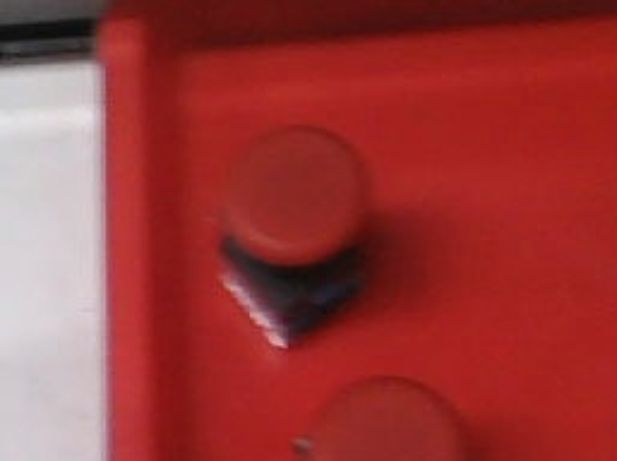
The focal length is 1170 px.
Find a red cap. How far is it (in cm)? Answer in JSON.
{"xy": [294, 205], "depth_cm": 29.6}
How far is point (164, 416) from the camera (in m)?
0.342
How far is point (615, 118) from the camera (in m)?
0.380
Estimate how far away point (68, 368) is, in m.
0.364
